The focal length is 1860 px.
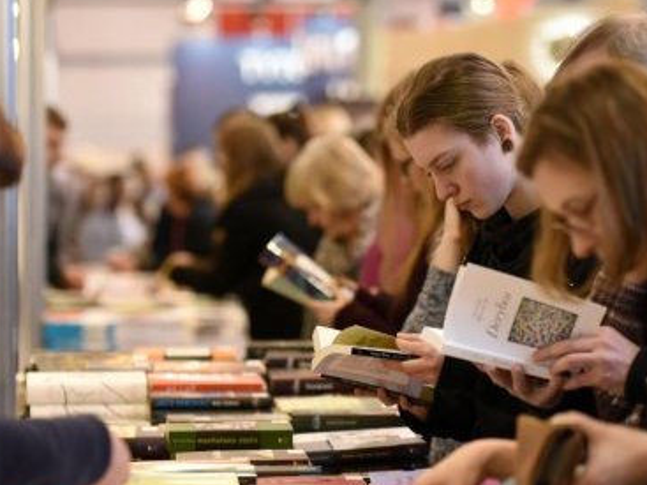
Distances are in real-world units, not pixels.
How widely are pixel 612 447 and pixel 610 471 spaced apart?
3 cm

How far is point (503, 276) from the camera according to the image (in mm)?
3070

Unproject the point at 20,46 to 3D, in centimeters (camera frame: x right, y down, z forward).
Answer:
(-83, -54, 511)

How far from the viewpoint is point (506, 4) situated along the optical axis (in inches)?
650

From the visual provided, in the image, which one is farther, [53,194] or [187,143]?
[187,143]

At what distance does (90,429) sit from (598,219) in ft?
2.47

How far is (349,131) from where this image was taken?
8.31 metres

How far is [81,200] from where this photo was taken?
678 inches

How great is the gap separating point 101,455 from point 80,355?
2.81 metres

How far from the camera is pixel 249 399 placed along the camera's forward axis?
4.25 meters

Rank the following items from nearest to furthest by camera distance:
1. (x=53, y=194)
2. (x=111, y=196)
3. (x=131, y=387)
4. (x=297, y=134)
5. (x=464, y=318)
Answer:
(x=464, y=318), (x=131, y=387), (x=297, y=134), (x=53, y=194), (x=111, y=196)

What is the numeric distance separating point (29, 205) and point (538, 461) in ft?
14.0

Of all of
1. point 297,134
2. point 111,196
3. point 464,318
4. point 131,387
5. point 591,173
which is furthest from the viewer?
point 111,196

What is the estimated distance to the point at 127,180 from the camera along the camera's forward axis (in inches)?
778

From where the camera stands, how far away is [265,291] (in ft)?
24.2

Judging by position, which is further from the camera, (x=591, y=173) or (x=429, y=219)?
(x=429, y=219)

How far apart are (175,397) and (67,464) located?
175 centimetres

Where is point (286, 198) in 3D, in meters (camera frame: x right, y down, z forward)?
(-0.15, -0.18, 7.57)

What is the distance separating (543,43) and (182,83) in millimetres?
9306

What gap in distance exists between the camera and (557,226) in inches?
105

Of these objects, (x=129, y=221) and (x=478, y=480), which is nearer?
(x=478, y=480)

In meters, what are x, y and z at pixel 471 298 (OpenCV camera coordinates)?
(0.25, 0.09, 3.08)

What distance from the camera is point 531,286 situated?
305 cm
